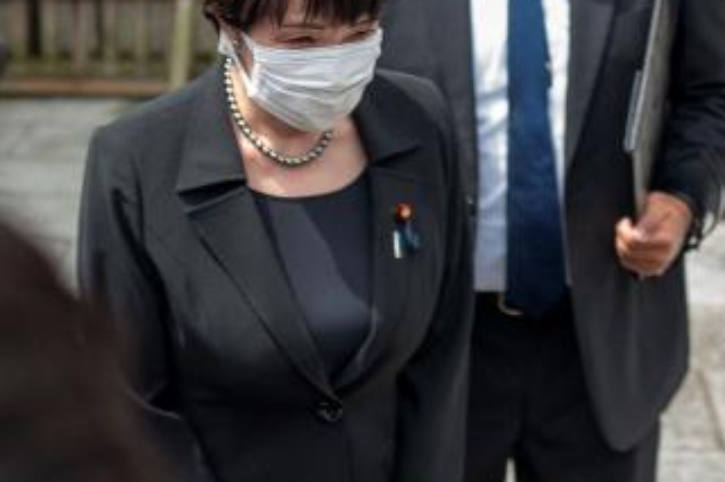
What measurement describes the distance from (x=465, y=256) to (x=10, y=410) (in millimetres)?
2204

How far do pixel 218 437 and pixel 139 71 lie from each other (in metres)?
6.89

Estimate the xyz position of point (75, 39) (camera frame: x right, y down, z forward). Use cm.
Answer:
(-141, -100, 953)

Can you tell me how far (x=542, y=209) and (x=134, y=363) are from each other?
1.01 meters

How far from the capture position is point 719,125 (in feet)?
12.5

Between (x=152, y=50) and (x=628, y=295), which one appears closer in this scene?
(x=628, y=295)

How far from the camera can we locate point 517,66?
3568 millimetres

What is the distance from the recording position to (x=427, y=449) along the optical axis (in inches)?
119

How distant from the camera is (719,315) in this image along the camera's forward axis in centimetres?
646

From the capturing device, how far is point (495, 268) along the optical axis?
3548 mm

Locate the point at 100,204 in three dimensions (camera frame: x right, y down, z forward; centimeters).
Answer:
(-38, -5, 284)

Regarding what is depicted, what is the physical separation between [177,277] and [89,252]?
0.46 ft

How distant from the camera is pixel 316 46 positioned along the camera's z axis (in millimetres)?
2818

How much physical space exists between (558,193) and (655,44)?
33 cm

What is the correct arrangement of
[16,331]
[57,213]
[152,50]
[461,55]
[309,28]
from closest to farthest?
[16,331], [309,28], [461,55], [57,213], [152,50]

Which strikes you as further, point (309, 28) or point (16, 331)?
point (309, 28)

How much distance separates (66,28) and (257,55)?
698 centimetres

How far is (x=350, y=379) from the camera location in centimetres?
285

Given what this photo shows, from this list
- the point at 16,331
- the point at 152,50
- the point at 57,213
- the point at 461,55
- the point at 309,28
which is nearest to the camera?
the point at 16,331

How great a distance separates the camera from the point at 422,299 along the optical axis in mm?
2928

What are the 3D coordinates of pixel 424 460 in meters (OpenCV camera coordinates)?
(0.10, 0.34, 3.01)

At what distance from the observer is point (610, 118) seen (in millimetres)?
3581

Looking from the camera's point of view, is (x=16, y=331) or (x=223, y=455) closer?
(x=16, y=331)
